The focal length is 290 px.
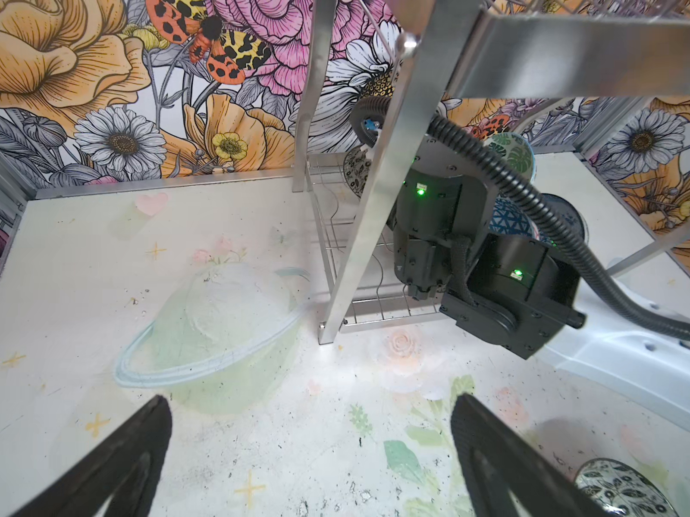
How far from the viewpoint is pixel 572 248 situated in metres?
0.172

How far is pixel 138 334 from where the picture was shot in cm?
35.6

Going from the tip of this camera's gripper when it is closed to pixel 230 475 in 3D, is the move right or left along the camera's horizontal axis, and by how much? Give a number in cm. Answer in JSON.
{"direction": "left", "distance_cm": 11.5}

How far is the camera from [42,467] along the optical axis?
27.6 cm

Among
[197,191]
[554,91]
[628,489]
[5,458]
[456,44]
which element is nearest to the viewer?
[456,44]

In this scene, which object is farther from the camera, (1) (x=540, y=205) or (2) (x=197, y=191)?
(2) (x=197, y=191)

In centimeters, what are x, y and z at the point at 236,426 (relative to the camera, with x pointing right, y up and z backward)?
(-12.9, -18.4, -33.3)

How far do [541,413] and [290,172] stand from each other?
52.1cm

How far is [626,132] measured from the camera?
2.374 feet

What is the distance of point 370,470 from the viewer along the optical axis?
0.342 metres

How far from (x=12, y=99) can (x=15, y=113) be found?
2.2 cm

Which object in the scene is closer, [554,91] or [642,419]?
[554,91]

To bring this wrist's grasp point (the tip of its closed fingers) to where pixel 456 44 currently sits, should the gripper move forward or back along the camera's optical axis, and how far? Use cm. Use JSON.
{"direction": "forward", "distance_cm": 2.2}

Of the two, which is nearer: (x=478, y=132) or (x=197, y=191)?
(x=197, y=191)

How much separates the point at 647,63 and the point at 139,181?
624 millimetres

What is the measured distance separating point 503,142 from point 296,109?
1.160ft

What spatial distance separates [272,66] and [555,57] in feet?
1.299

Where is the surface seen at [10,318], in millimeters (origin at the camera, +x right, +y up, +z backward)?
(-437, -74, -332)

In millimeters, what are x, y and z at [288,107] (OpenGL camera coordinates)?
(-99, 238, -475)

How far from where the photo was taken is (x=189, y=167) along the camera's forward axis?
1.673 ft

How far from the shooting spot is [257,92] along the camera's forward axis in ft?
1.436

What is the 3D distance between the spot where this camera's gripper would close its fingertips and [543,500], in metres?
0.059

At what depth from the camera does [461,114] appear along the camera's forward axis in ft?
2.024

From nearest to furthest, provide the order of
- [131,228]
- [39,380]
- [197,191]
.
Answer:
[39,380]
[131,228]
[197,191]

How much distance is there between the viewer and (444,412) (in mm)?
390

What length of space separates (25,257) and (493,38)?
58.7cm

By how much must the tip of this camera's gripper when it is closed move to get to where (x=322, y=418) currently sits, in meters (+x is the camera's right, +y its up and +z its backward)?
(-0.019, -0.133, -0.262)
